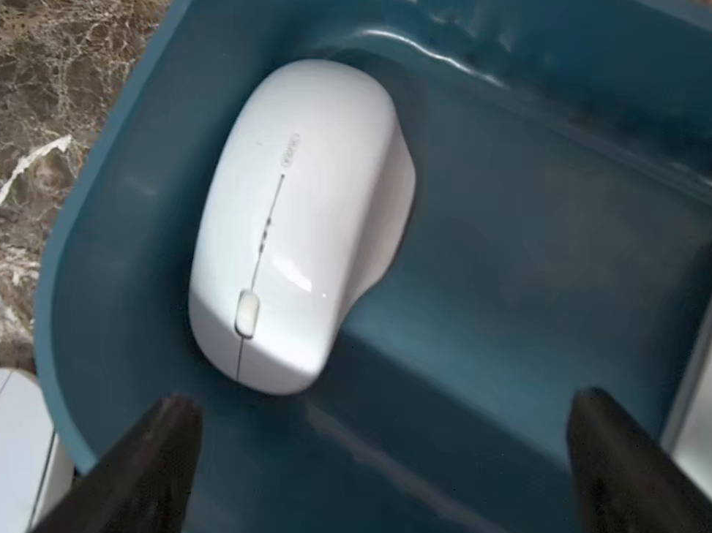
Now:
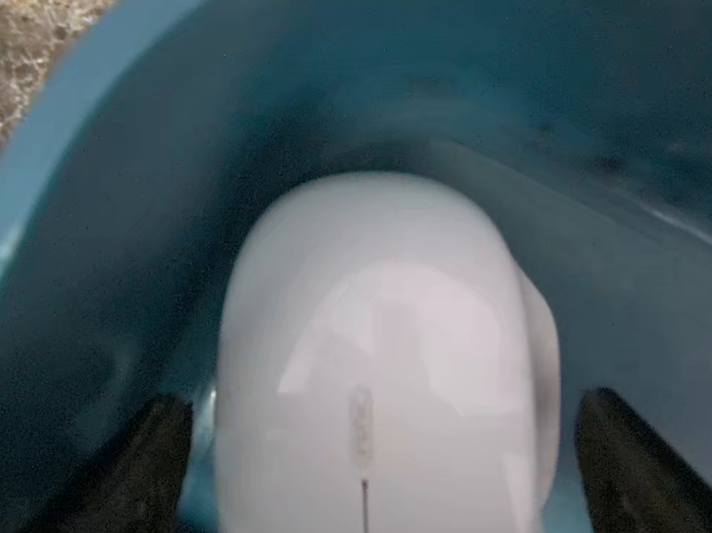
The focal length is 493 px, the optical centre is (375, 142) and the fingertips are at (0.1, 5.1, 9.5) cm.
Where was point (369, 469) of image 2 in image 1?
[288, 169]
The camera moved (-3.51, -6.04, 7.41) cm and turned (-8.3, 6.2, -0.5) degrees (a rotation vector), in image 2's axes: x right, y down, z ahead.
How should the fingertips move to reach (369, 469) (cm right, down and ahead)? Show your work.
Match in image 1: (288, 169)
Lens distortion: small
With the camera's turn undone = (288, 169) rotated by (8.3, -6.2, 0.5) degrees = (231, 96)
Disparity in y = 96 − 469 = -373 px
Pixels from centre = 96 − 142 = -46 px
Depth = (focal length × move down − pixels from centre × move ahead) / disparity = (493 × (-6.04) − (-46) × 7.41) / (-373) = (-2977.72 − (-340.86)) / (-373) = -2636.86 / (-373) = 7.1 cm
Right of the camera ≈ -0.1 cm
Down from the camera ≈ 4.4 cm
From the fingertips = (right, down, depth) − fingertips = (-0.1, 4.4, 7.1) − (0.1, 5.1, 9.5) = (-0.2, -0.7, -2.4) cm
Is that point where the fingertips would close? maybe
